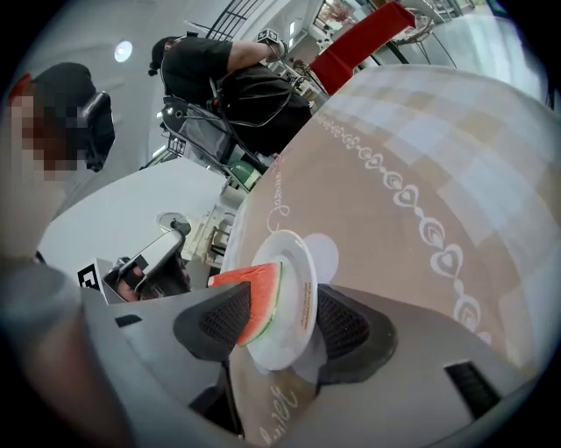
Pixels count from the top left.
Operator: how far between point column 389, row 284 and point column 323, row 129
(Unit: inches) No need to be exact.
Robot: That's roughly 10 in.
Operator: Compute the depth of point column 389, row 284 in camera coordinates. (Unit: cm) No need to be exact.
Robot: Depth: 6 cm.
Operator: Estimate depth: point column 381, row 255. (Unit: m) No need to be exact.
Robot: I'd say 0.08 m.
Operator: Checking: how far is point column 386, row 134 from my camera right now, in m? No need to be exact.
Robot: 0.10 m from the camera.
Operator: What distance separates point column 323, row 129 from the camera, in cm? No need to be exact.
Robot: Close to 21 cm.
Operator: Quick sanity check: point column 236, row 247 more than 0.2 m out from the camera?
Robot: yes
